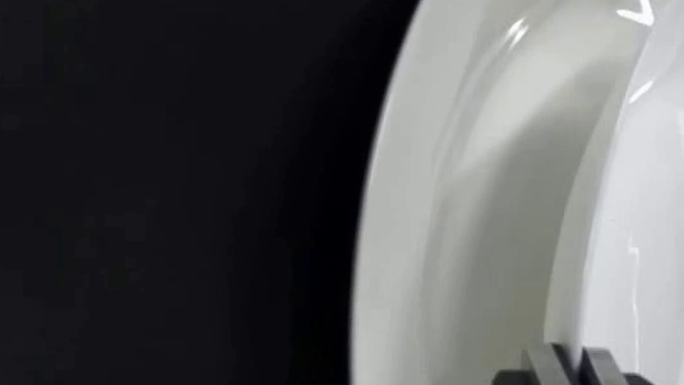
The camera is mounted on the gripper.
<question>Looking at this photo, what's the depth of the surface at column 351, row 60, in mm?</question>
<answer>188</answer>
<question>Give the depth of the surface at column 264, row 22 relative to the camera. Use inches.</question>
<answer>6.7</answer>
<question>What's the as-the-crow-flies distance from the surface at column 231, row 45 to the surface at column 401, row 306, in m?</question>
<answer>0.059</answer>
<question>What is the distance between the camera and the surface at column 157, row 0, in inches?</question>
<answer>6.0</answer>
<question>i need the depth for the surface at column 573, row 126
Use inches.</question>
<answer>9.5</answer>
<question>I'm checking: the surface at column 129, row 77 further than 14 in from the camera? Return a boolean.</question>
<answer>False</answer>
